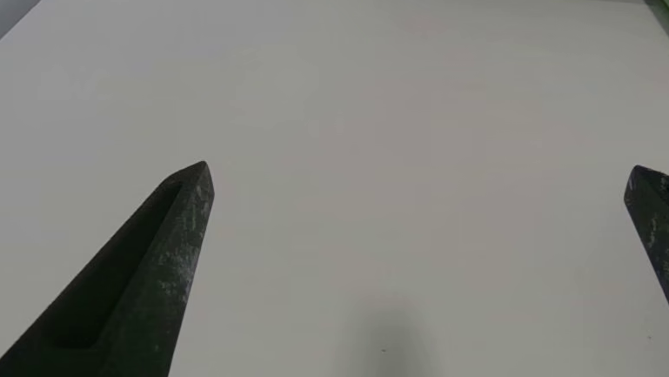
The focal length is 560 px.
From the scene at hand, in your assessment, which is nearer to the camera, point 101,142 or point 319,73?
point 101,142

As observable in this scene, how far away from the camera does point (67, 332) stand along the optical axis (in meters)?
0.08

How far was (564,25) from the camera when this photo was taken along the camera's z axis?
0.37m

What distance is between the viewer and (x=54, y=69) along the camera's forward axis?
12.28 inches

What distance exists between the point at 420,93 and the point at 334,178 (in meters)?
0.08

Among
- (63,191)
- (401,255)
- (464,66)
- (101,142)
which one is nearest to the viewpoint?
(401,255)

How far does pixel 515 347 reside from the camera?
0.19 metres

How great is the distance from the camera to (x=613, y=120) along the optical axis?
0.29 metres

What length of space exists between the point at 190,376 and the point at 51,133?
0.493 ft

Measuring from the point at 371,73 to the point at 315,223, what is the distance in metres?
0.12

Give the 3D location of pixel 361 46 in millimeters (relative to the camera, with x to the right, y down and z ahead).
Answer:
(17, -85, 339)

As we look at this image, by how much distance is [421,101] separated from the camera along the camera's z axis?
0.984 feet

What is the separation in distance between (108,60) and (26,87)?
0.143 ft

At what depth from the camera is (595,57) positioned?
339 millimetres

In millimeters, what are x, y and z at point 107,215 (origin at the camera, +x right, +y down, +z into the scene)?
(-92, 11, 236)

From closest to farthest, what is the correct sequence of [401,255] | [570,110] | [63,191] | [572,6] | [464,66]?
[401,255] → [63,191] → [570,110] → [464,66] → [572,6]

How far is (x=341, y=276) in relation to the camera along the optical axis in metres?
0.22

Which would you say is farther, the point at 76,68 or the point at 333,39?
the point at 333,39

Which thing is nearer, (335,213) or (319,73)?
(335,213)

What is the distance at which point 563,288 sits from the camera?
213 mm

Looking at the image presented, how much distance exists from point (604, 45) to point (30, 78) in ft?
1.11

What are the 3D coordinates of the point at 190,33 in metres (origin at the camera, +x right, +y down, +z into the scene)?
(-0.085, -0.093, 0.344)

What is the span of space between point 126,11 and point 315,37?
4.77 inches
